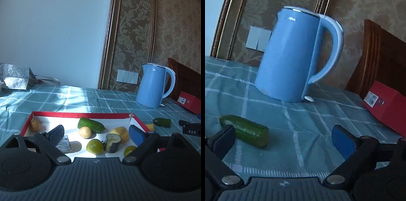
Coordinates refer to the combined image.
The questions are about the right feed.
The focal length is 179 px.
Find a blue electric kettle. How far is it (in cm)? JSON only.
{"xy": [292, 57], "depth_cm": 42.9}
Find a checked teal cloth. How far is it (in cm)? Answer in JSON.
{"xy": [297, 117], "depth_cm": 38.4}
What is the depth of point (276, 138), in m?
0.284
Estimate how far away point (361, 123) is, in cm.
45.5
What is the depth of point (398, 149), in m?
0.076
